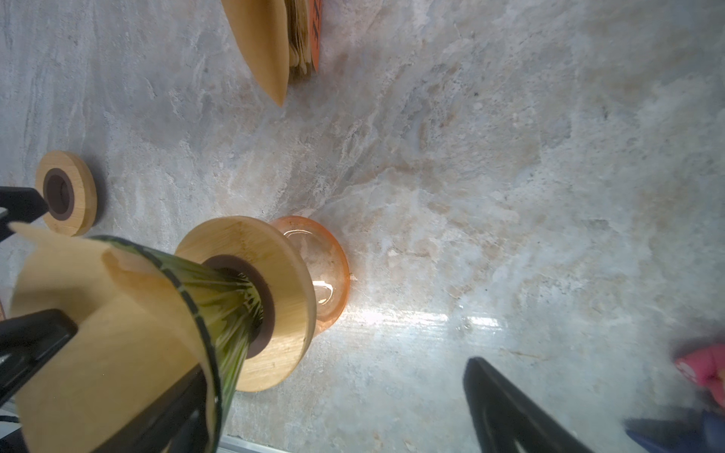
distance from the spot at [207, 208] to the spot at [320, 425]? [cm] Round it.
Around 24 centimeters.
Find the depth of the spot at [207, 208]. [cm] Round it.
28 centimeters.
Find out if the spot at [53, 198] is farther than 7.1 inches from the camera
Yep
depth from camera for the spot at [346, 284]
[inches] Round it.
I'd say 9 inches.
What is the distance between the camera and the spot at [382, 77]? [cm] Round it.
About 21 centimeters.
